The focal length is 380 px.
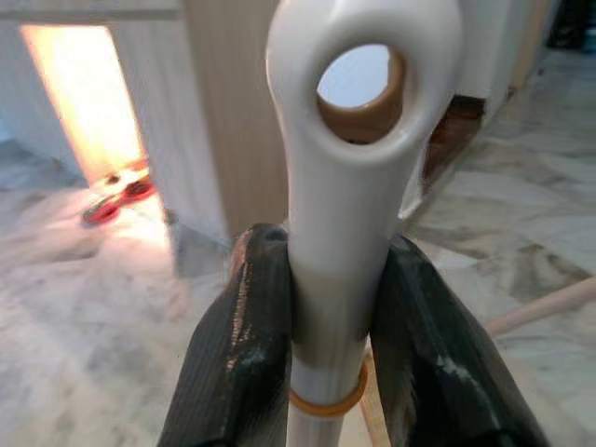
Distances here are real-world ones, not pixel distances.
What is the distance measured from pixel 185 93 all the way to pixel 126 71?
0.273 m

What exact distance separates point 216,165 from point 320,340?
3.546 feet

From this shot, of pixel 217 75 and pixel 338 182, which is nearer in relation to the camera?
pixel 338 182

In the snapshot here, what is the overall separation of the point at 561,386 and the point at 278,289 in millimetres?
1086

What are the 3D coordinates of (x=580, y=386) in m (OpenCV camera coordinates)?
(0.649, 0.383, 0.891)

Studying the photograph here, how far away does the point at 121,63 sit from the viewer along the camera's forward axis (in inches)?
44.94

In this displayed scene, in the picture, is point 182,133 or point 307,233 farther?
point 182,133

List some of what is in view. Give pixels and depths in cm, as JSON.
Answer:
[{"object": "cream broom handle", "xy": [327, 233], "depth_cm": 6.8}]

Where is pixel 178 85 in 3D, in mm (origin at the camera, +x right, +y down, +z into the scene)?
(-335, -370, 1026)

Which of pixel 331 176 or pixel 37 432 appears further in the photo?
pixel 37 432

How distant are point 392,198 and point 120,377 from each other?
1084mm

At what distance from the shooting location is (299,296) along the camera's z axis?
79 millimetres

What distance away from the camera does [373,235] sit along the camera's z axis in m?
0.069

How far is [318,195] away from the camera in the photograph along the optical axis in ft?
0.212

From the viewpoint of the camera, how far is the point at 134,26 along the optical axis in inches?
39.92

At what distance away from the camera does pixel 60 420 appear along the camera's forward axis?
884mm

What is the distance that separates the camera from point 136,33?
1.022 metres

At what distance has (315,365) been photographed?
0.091 metres
